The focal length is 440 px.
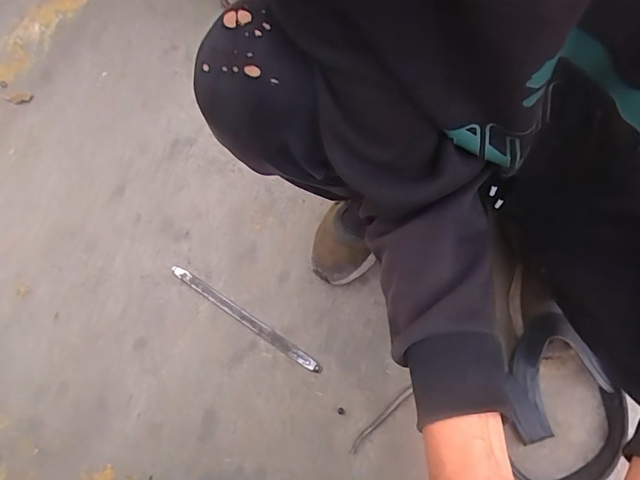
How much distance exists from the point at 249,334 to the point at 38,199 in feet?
1.47

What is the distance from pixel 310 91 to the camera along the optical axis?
31.6cm

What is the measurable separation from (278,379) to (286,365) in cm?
2.4

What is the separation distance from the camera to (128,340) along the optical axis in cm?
71.0

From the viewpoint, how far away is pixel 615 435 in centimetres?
61.6

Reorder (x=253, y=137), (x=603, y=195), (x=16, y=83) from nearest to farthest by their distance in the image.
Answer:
(x=253, y=137)
(x=603, y=195)
(x=16, y=83)

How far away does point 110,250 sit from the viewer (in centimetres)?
77.4

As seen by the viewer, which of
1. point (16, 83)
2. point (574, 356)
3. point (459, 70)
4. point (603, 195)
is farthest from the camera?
point (16, 83)

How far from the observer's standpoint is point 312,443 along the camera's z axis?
2.144ft

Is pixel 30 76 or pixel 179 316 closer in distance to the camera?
pixel 179 316

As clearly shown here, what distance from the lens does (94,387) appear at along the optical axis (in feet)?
2.25

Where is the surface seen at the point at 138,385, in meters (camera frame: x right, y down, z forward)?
(-0.275, 0.223, 0.689)

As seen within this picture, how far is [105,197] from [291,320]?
1.300 feet

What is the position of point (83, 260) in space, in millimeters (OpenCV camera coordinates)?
(-395, 34, 765)

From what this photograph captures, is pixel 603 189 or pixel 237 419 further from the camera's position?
pixel 237 419

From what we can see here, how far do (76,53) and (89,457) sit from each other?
735 millimetres

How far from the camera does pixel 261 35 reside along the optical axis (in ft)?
1.00

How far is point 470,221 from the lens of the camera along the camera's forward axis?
349 mm

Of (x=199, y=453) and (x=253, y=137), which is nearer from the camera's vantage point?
(x=253, y=137)

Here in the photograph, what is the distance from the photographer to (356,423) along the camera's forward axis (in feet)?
2.16

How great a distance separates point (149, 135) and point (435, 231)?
654mm

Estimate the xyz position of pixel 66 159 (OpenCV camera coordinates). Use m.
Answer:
(-0.455, -0.146, 0.824)

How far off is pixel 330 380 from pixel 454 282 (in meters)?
0.41
